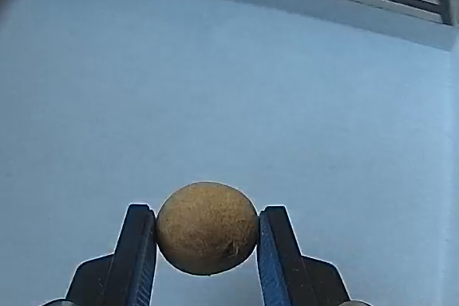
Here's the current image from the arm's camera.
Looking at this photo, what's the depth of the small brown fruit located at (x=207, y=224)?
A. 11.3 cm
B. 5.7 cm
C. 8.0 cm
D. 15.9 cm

A

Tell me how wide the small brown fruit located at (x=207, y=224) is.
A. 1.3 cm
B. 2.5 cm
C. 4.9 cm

B

